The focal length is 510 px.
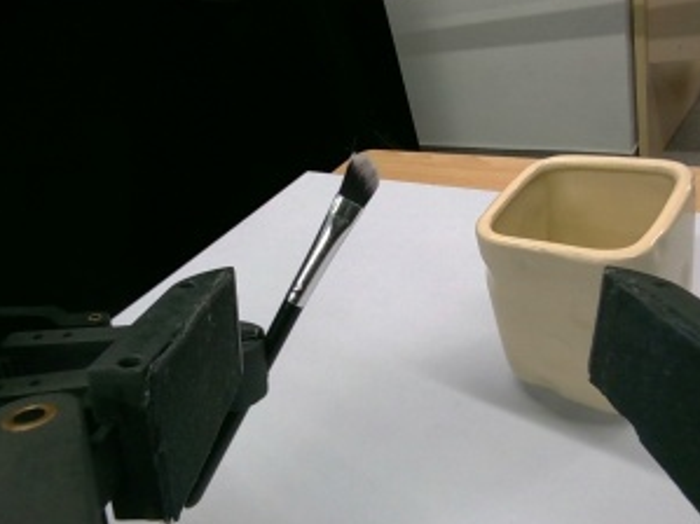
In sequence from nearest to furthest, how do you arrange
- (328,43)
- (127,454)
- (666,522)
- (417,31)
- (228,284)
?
1. (127,454)
2. (228,284)
3. (666,522)
4. (328,43)
5. (417,31)

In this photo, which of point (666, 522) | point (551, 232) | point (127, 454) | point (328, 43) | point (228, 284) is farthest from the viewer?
point (328, 43)

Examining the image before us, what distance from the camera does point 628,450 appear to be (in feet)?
0.781

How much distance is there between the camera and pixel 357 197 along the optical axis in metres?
0.163

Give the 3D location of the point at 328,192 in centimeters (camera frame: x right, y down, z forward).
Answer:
(-2.4, -8.0, 59.1)

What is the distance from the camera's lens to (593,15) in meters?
1.264

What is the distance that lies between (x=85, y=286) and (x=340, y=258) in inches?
38.20

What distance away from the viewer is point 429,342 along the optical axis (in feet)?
1.124

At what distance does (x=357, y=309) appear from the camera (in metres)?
0.399

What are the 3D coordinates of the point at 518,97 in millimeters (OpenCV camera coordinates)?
(515, -503, 1531)

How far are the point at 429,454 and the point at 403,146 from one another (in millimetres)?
1528

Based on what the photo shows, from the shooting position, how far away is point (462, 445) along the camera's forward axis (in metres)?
0.272

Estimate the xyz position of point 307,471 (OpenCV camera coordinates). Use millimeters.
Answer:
(-24, 122, 294)

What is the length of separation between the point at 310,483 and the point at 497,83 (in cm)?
150.5

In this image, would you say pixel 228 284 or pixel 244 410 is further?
pixel 244 410

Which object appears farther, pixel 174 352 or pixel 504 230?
pixel 504 230

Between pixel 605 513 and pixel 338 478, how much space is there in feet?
0.447

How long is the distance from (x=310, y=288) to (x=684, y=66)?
5.830 ft

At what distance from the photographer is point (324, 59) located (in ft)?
5.025

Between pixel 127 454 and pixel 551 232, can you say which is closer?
pixel 127 454

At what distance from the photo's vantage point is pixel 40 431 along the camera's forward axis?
0.203 ft

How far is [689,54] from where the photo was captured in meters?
1.206

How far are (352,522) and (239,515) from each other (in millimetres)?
69
